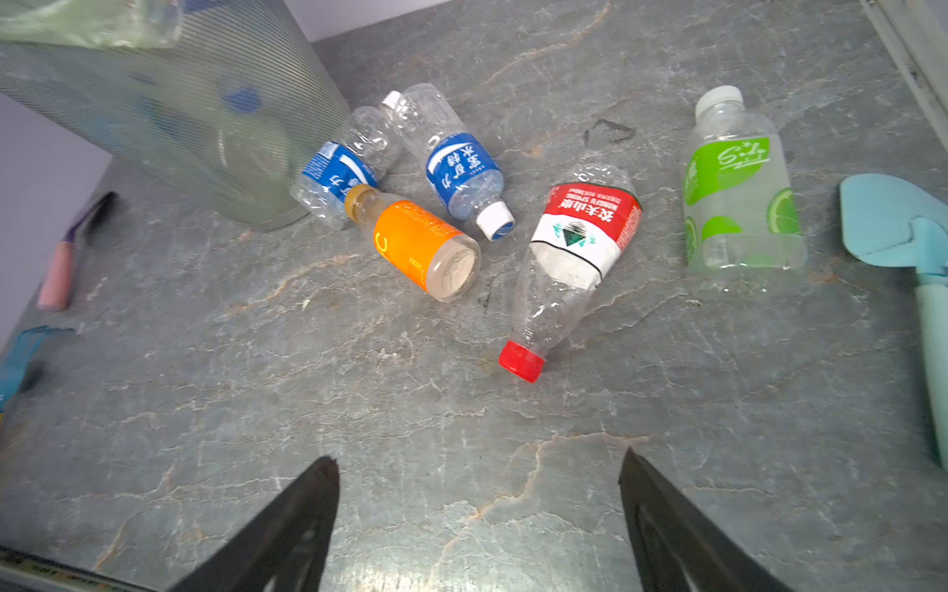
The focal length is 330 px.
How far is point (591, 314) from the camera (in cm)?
27.6
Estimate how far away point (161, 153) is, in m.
0.31
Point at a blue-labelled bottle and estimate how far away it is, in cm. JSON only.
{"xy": [462, 171], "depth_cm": 29.7}
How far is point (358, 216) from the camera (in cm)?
33.4
